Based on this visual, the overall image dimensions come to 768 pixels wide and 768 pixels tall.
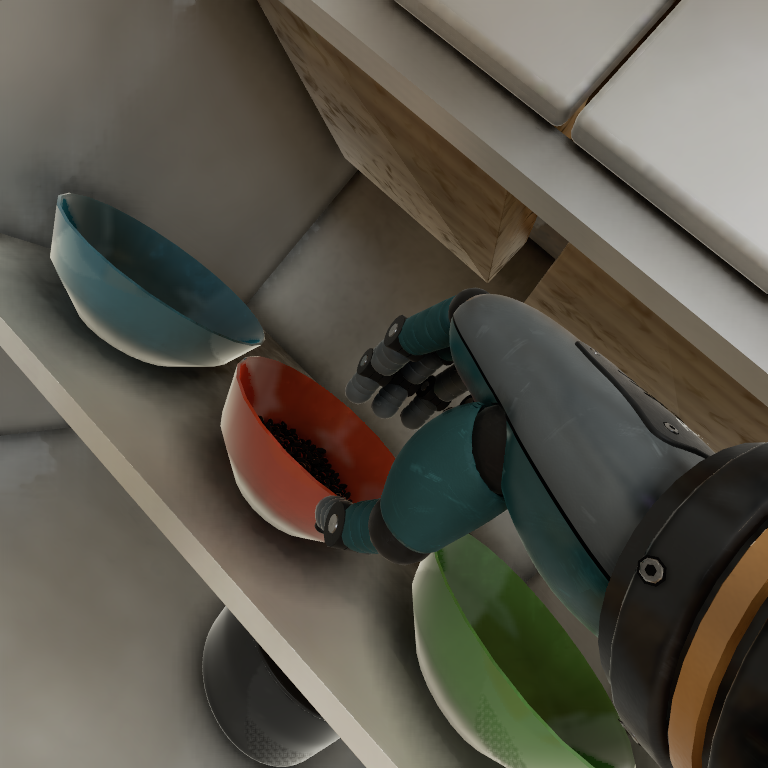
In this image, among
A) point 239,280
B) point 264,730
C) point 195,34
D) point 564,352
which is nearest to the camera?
point 564,352

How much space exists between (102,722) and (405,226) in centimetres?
80.2

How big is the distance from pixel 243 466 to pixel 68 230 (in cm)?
23.4

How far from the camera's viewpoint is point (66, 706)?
41.8cm

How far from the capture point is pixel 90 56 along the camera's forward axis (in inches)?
14.03

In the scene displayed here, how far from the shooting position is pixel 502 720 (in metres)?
0.27

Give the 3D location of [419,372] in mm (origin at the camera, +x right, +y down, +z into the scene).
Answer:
(17, -6, 202)

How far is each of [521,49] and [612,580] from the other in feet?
0.73

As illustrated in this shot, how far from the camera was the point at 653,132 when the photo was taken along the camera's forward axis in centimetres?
17.9

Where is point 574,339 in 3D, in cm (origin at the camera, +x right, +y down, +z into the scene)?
(5.2, -1.2, 11.4)

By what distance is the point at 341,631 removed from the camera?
0.31m

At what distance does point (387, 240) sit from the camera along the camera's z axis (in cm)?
77.9

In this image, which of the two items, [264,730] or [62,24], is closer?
[62,24]

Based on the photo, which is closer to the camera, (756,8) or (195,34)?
(756,8)

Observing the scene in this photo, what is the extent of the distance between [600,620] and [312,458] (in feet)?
1.32

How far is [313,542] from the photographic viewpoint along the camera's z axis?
37.9 cm

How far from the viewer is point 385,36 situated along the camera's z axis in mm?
223

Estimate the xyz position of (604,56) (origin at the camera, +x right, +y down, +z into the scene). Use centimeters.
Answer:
(9.7, -14.5, 18.3)

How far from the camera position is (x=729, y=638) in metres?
0.05

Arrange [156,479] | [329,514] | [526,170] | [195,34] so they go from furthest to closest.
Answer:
[195,34], [156,479], [526,170], [329,514]

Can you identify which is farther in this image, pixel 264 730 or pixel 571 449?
pixel 264 730

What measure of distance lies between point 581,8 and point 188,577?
2.490ft

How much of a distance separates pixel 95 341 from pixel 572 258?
0.43 meters
